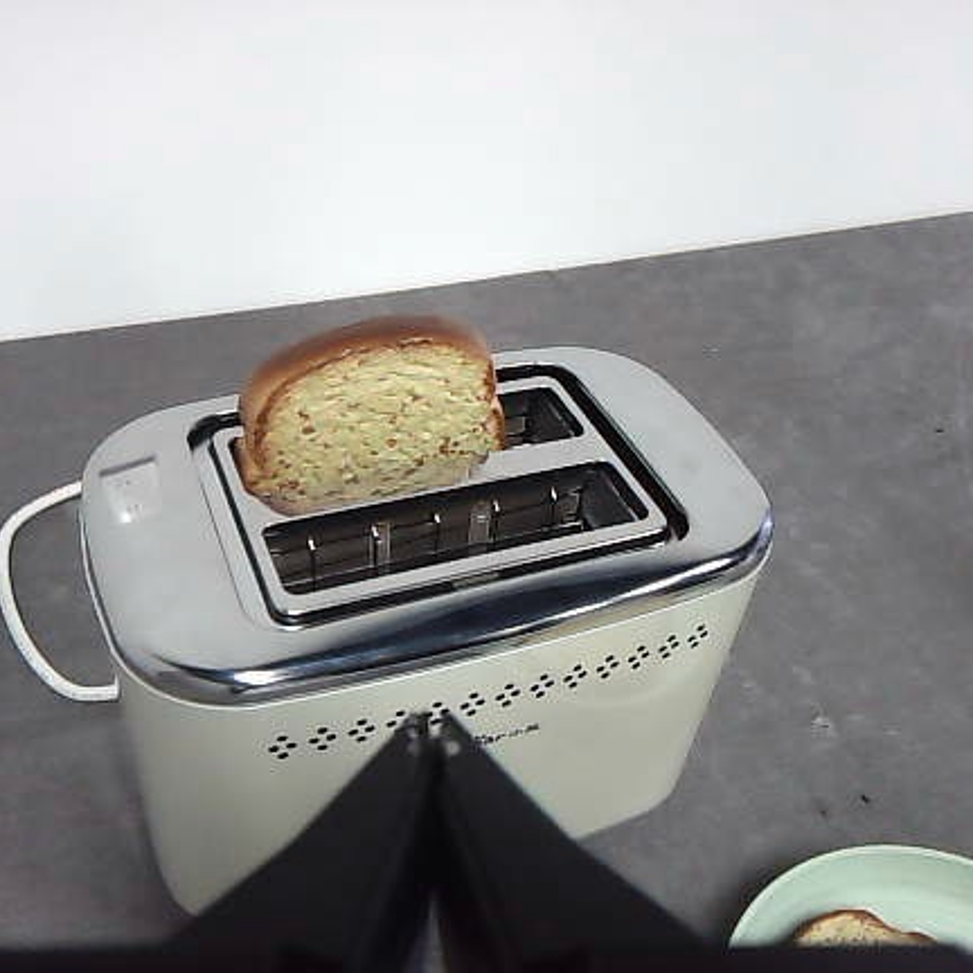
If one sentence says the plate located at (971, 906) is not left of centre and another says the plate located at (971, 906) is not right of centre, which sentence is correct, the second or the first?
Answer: The first
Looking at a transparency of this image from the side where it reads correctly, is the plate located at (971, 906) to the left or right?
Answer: Right
